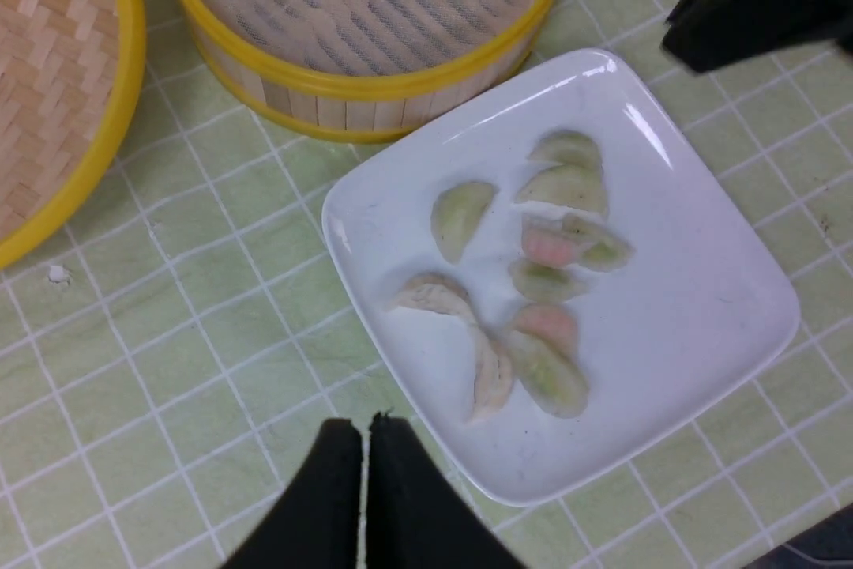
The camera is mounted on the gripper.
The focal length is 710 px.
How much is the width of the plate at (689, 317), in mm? 242 millimetres
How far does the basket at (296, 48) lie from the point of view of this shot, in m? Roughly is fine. 0.47 metres
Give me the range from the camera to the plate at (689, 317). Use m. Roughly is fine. 0.45 metres
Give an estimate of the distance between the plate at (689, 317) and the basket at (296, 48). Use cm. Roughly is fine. 30 centimetres
